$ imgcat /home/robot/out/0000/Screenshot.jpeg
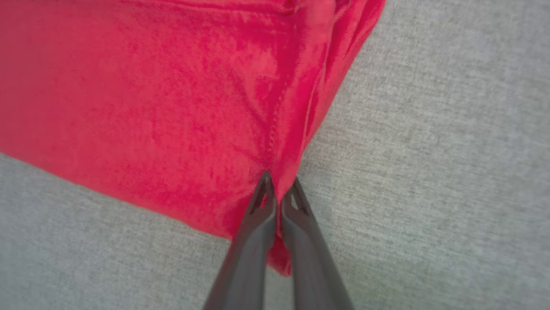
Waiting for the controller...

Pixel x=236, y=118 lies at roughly 4.0 in from the camera.
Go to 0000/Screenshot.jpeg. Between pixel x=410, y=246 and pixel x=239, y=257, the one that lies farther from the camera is pixel x=410, y=246.
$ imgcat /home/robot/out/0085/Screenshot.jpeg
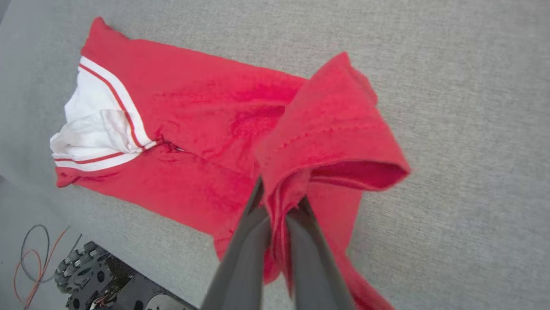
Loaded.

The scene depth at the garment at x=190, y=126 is 8.2 in.
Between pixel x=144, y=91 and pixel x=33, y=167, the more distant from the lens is pixel x=33, y=167.
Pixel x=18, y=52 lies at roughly 14.1 in from the camera.
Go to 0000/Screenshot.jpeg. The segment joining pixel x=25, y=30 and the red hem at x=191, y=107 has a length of 4.0 in.
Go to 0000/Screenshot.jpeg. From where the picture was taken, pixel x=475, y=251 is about 3.7 in away.
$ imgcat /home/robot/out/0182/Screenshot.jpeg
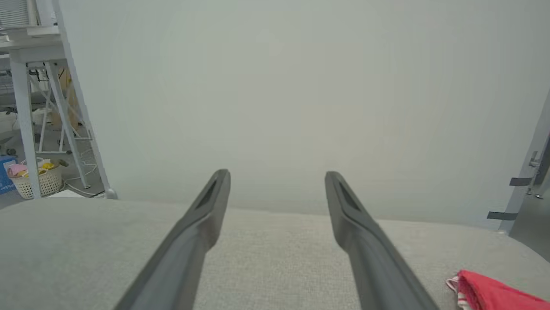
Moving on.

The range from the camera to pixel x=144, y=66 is 25.3 in.
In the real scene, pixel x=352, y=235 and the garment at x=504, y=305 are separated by 11.3 in, point to point.
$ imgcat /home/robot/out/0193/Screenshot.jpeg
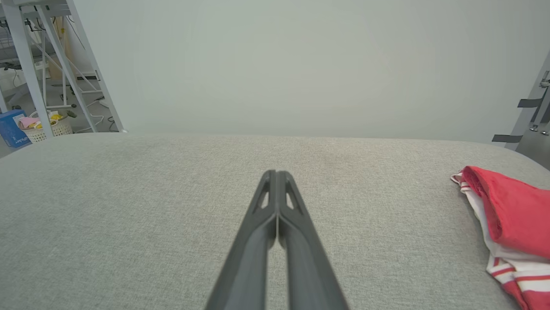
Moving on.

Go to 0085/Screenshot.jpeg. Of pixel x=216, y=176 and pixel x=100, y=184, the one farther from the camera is pixel x=100, y=184.
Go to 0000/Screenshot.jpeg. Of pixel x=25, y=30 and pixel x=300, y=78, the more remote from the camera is pixel x=25, y=30.
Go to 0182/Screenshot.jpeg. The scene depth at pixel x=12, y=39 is 31.1 in.
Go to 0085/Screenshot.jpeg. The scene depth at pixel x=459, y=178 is 6.1 in.
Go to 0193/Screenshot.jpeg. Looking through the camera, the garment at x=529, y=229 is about 8.5 in away.
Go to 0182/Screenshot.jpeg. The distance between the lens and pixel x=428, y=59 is 19.6 in.
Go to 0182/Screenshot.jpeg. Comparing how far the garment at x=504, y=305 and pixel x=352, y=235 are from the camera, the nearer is pixel x=352, y=235.
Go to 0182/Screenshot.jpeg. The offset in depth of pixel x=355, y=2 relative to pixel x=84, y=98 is -9.5 in.
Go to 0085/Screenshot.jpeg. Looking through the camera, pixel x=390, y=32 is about 7.0 in away.
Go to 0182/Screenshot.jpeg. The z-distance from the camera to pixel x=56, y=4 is 25.0 in.
